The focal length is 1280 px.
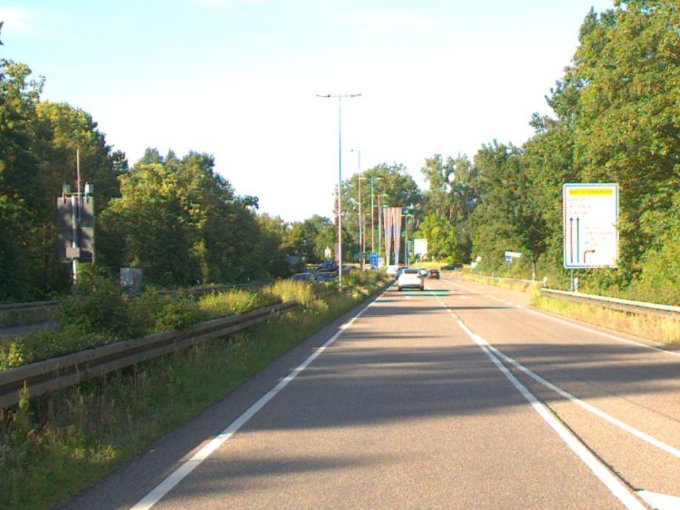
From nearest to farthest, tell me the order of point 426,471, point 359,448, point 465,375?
point 426,471 → point 359,448 → point 465,375

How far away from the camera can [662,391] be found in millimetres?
17361

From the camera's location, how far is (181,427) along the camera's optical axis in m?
13.4

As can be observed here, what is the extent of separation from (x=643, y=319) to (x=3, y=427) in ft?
81.5

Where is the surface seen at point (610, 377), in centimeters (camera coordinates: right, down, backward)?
(420, 181, -1962)

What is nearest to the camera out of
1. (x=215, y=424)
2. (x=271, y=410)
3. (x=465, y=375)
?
(x=215, y=424)

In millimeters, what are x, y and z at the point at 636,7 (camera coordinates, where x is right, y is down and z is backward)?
(11495, -9151, -49071)

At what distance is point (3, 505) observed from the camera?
8289 mm

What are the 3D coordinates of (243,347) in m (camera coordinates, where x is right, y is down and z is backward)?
(-1.62, 1.50, -21.96)

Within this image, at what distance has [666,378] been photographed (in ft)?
64.1

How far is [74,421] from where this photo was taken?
469 inches

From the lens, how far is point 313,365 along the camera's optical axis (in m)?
21.8

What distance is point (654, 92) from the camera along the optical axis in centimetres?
4716

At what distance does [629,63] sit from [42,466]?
41298 millimetres

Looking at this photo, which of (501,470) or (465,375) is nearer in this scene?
(501,470)

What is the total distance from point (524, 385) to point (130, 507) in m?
10.4

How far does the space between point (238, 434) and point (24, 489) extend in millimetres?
3848

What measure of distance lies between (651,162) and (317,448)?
159 ft

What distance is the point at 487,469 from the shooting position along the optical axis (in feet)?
33.9

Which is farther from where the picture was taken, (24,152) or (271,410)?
(24,152)

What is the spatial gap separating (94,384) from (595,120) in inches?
1538

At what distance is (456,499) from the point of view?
8957mm

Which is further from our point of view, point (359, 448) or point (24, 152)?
point (24, 152)
